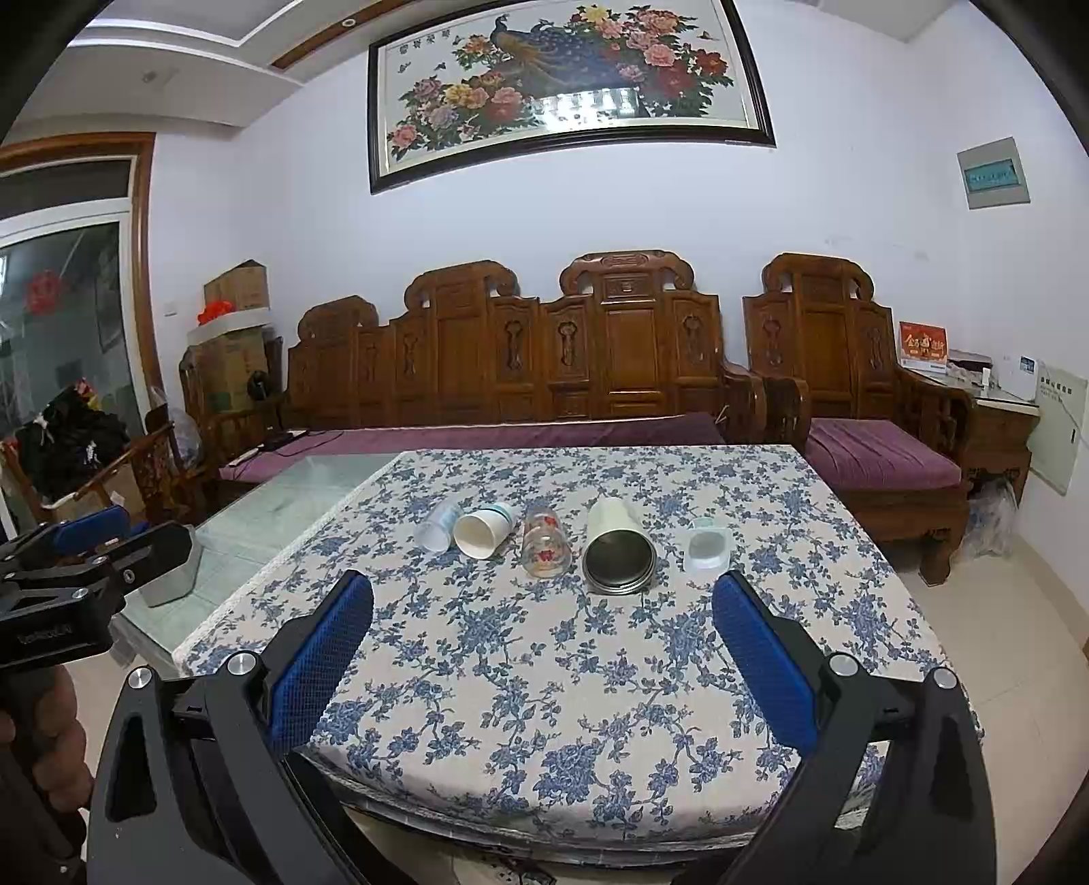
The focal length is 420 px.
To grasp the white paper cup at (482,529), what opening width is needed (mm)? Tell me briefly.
Measured across, the white paper cup at (482,529) comes to 61 mm.
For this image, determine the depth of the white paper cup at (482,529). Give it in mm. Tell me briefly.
The depth of the white paper cup at (482,529) is 587 mm.
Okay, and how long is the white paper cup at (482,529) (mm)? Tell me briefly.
The physical length of the white paper cup at (482,529) comes to roughly 95 mm.
